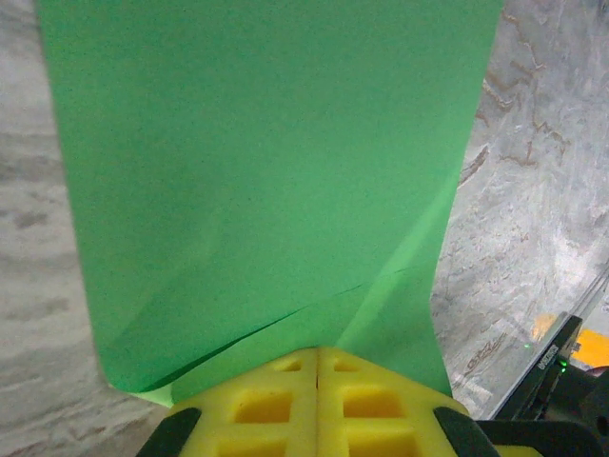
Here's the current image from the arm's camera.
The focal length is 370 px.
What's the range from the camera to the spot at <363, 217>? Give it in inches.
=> roughly 3.5 inches
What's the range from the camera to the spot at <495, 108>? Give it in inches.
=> roughly 4.8 inches
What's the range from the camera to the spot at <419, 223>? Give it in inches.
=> roughly 4.2 inches
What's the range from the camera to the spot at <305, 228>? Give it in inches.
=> roughly 3.0 inches
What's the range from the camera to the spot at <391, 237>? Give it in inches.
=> roughly 3.9 inches
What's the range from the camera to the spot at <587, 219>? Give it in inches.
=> roughly 11.6 inches
